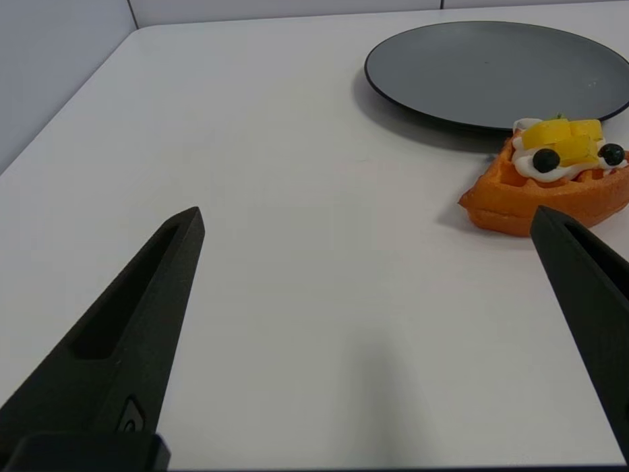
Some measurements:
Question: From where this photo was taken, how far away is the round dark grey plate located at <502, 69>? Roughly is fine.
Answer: 42 cm

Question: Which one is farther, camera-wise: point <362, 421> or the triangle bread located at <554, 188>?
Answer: The triangle bread located at <554, 188>

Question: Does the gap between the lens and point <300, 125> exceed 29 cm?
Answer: Yep

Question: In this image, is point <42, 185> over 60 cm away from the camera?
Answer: Nope

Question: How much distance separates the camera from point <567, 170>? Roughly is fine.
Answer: 24 cm

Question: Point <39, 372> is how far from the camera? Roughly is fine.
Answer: 8 cm

